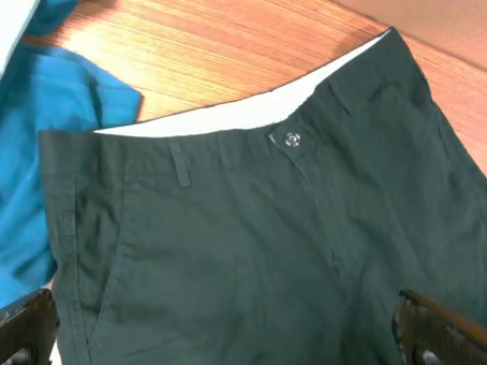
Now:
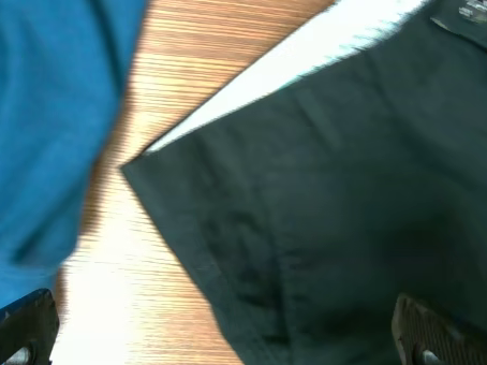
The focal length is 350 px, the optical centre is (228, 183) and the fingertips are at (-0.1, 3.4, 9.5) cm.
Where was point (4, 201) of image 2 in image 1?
[13, 235]
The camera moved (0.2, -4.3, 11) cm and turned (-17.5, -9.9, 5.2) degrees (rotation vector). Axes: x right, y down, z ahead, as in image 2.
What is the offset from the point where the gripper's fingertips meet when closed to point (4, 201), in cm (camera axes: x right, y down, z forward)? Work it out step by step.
Same point in image 1: (13, 235)
Lens distortion: small
With the camera's turn undone = (13, 235) rotated by (17.5, 9.9, -5.2) degrees = (90, 142)
Parallax in x = 90 - 4 = 86 px
Pixels from centre = 90 - 228 = -138 px
Depth = (focal length * move right - pixels from centre * move ahead) / parallax = (350 * 0.2 - (-138) * 11) / 86 = (70 - (-1518)) / 86 = 1588 / 86 = 18.5 cm
Right of the camera ≈ -12.0 cm
Down from the camera ≈ 1.0 cm
From the fingertips = (right, down, depth) - fingertips = (-12.0, 1.0, 18.5) - (-0.1, 3.4, 9.5) = (-11.9, -2.4, 9.0) cm
Between the fingers? no
